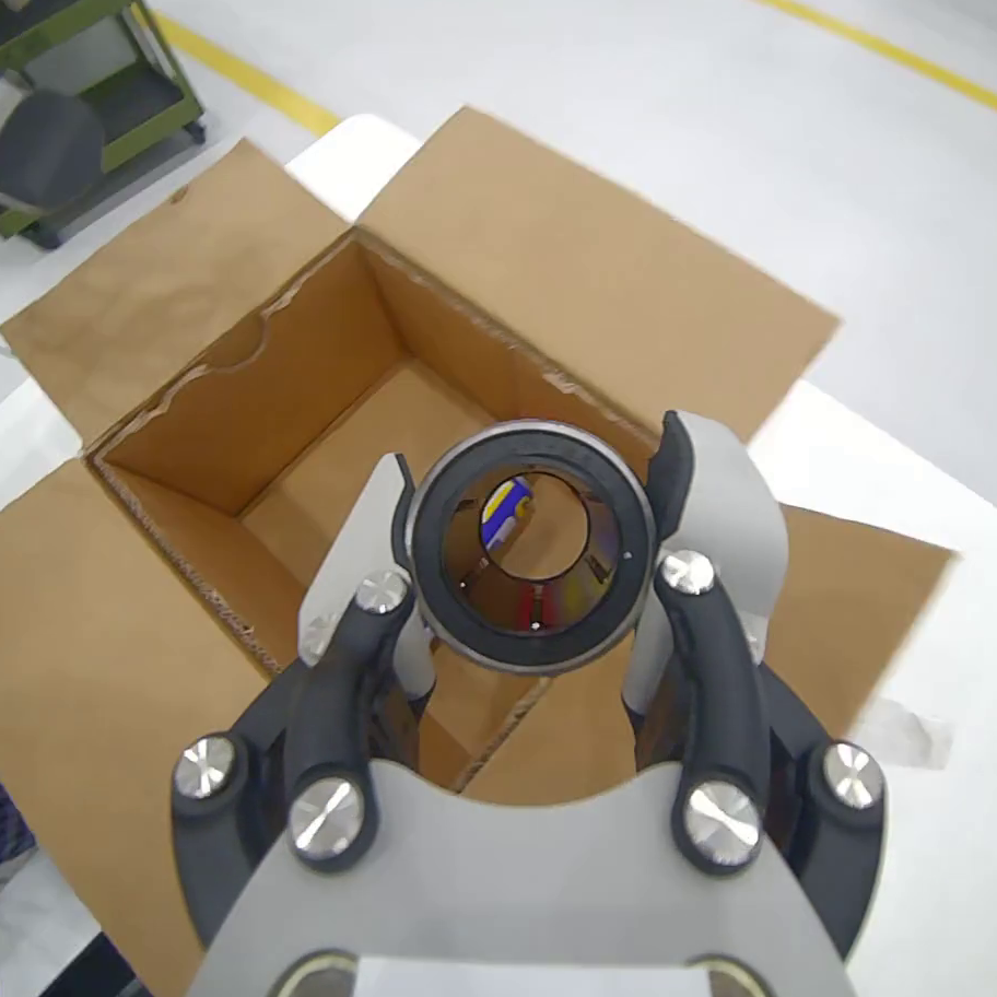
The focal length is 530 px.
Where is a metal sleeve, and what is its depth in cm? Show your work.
Pixel: (535, 649)
Opposite edges: (534, 419), (534, 675)
Apparent span = 675 - 419 = 256 px
Actual span ~ 4.9 cm
Depth = focal length * actual span / apparent span = 530 * 4.9 / 256 = 10.1 cm
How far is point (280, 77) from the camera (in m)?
1.602
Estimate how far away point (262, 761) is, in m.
0.074
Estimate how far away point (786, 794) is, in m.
0.071
